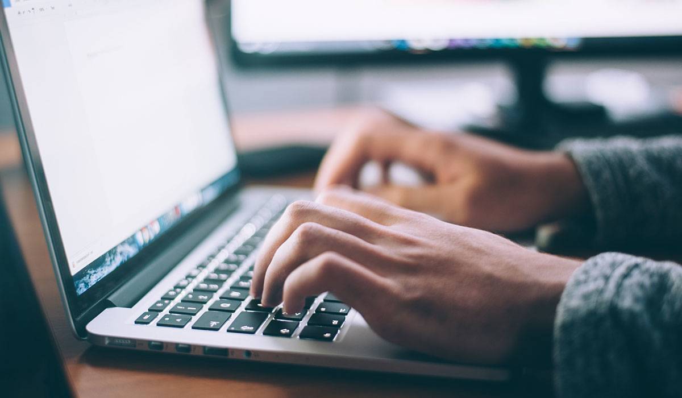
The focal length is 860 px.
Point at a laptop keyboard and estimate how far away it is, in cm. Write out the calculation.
Location: (233, 299)
Endpoints: (161, 295), (350, 308)
Size in the image = sqrt((350 - 161)^2 + (308 - 295)^2) = 189 px
Actual size ≈ 11.4 cm
Distance = focal length * actual size / size in the image = 860 * 11.4 / 189 = 51.9 cm
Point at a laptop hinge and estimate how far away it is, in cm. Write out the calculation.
Location: (171, 257)
Endpoints: (113, 306), (238, 197)
Size in the image = sqrt((238 - 113)^2 + (306 - 197)^2) = 166 px
Actual size ≈ 11.3 cm
Distance = focal length * actual size / size in the image = 860 * 11.3 / 166 = 58.5 cm
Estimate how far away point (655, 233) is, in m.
0.63
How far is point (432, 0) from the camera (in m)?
0.84
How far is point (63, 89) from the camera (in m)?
0.51
